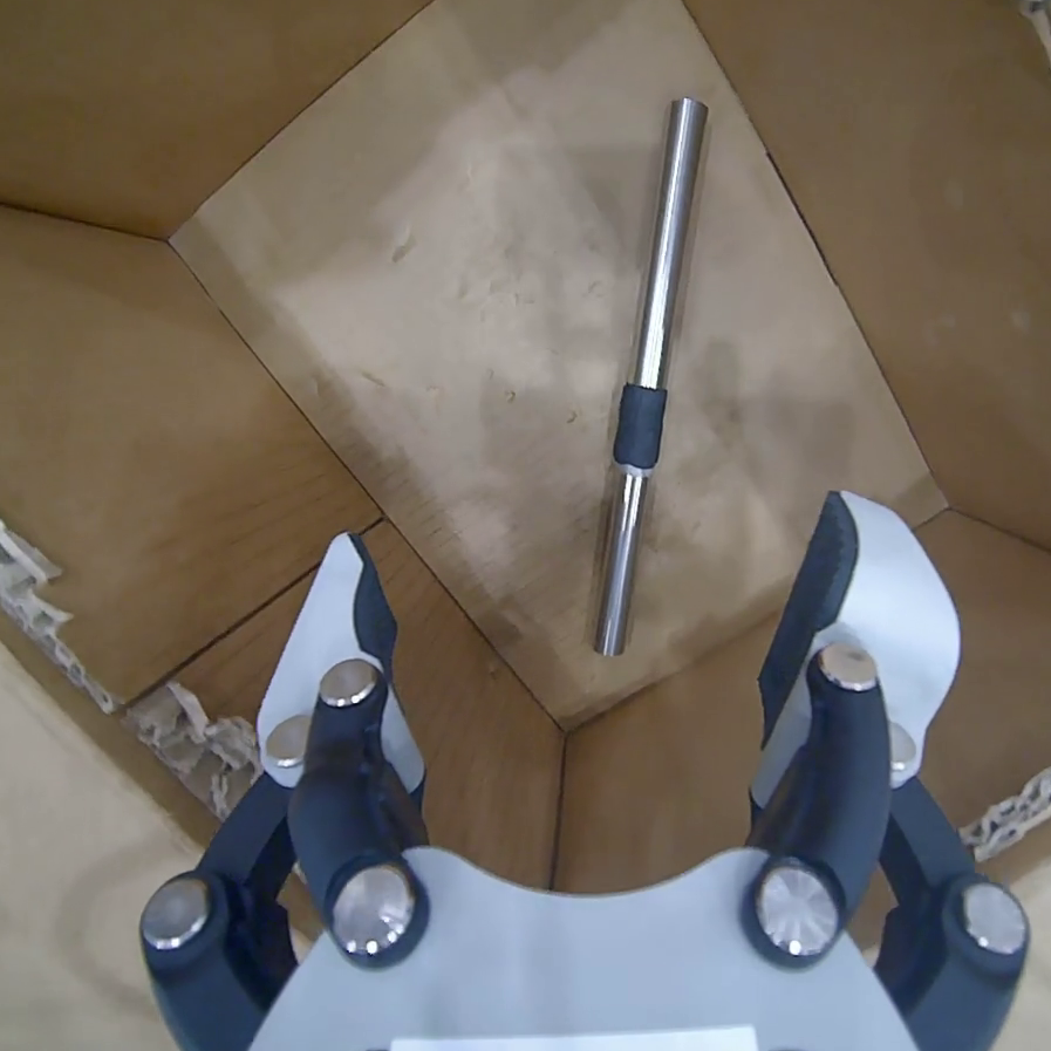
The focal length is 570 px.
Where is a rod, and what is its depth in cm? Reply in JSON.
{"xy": [656, 347], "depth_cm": 22.7}
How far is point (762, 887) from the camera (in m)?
0.060
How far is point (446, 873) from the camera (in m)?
0.065
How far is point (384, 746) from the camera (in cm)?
8.4
